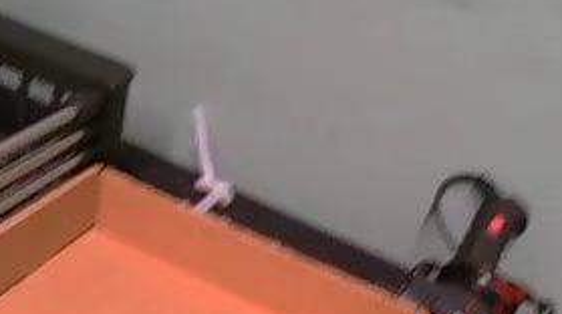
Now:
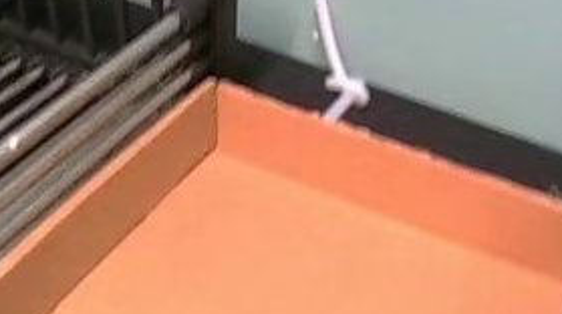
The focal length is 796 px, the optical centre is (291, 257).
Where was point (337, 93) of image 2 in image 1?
[205, 193]
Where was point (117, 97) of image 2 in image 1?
[12, 171]
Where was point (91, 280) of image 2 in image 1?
out of view
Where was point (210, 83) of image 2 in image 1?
[97, 167]
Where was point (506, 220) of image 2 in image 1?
[335, 304]
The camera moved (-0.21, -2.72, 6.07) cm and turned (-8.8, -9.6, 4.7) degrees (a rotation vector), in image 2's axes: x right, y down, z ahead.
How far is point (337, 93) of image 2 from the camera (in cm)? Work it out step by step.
Same point in image 1: (205, 193)
Lens distortion: small
Without the rotation = (205, 193) rotated by (8.8, 9.6, -4.7) degrees = (328, 70)
Parallax in y = 70 - 93 = -23 px
Pixels from centre = 70 - 257 = -187 px
Depth = (focal length * move down - pixels from centre * move ahead) / parallax = (796 * (-2.72) - (-187) * 6.07) / (-23) = (-2165.12 - (-1135.09)) / (-23) = -1030.03 / (-23) = 44.8 cm
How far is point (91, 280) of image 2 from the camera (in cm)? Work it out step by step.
Same point in image 1: out of view, so can't triangulate
Estimated depth: about 33.7 cm
